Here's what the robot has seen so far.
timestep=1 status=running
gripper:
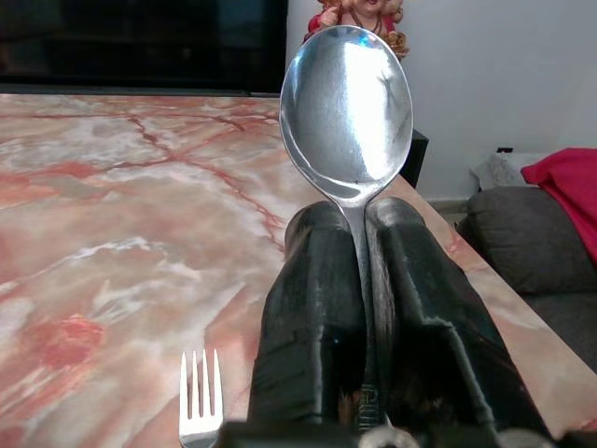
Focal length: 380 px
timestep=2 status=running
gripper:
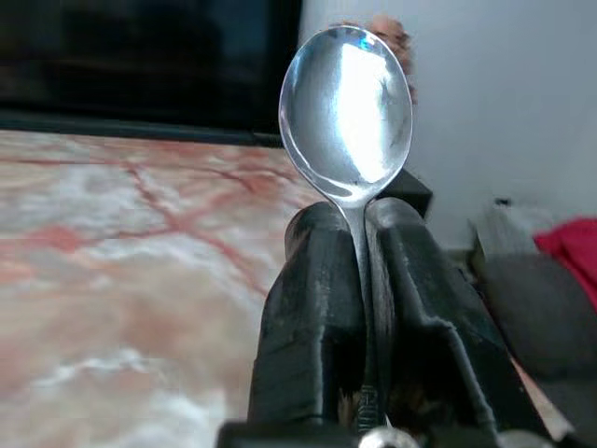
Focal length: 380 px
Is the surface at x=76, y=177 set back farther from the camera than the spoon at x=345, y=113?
Yep.
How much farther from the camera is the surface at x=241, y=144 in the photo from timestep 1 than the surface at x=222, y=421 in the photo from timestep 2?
32.9 centimeters.
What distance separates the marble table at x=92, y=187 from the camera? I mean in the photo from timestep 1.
42.3 centimeters.
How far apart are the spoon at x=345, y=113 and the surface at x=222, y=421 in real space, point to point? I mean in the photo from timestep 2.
21.6 centimeters.
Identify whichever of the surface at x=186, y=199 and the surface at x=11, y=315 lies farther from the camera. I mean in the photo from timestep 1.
The surface at x=186, y=199.
